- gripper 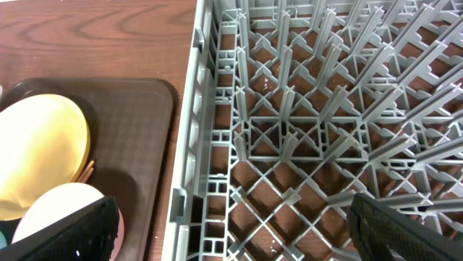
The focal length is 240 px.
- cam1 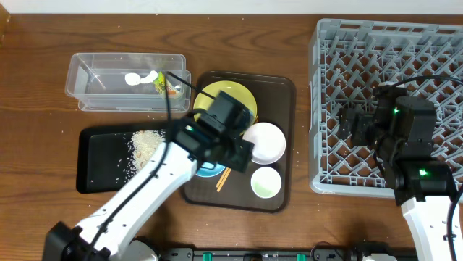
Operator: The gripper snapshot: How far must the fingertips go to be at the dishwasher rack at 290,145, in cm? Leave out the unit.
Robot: 16.3
